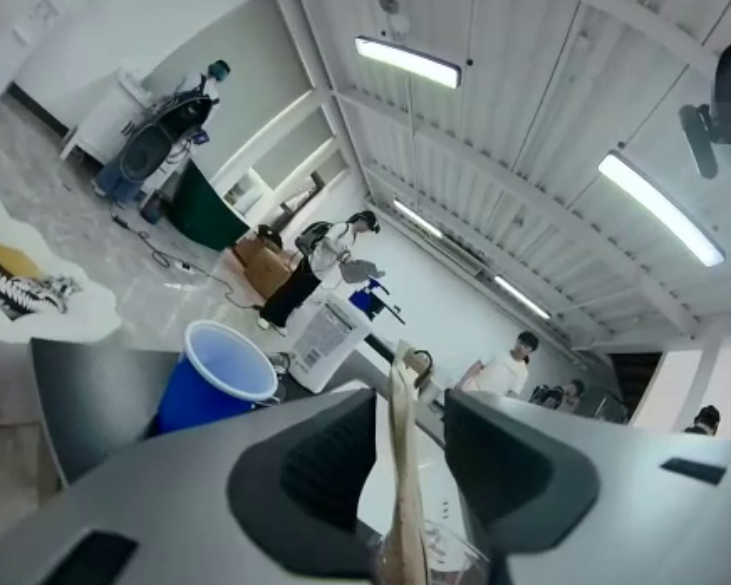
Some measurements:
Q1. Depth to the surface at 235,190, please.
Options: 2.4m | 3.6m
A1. 3.6m

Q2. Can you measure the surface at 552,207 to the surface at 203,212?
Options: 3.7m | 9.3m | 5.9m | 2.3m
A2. 3.7m

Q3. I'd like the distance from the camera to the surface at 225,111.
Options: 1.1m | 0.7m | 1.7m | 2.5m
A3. 2.5m

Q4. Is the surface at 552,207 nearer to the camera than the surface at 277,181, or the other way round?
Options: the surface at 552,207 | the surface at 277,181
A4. the surface at 552,207

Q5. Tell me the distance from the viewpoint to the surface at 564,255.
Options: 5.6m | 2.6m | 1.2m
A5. 2.6m

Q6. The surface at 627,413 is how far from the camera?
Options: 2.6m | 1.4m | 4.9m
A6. 2.6m

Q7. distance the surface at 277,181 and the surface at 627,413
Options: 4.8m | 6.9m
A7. 6.9m

